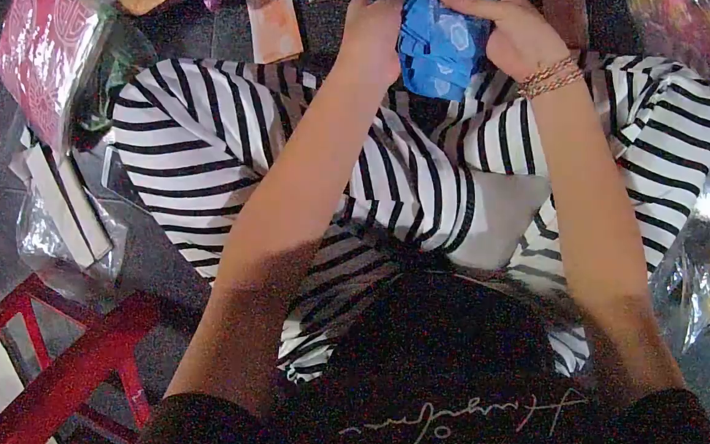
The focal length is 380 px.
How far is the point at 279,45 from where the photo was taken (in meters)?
0.445

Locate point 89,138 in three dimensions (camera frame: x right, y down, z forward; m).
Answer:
(-0.497, -0.154, 0.562)

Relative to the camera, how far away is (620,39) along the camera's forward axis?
0.364 meters

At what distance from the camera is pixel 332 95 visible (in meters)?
0.302

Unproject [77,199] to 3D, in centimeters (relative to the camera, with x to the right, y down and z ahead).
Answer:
(-54.3, -4.5, 58.7)

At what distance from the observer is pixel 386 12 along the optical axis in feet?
0.969

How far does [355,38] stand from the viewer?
11.63 inches

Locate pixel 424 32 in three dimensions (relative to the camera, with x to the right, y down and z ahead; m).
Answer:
(0.059, -0.168, 0.300)

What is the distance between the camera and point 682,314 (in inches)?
12.15

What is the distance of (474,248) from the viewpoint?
0.367 metres

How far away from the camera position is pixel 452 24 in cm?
30.0

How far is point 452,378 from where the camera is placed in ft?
1.132
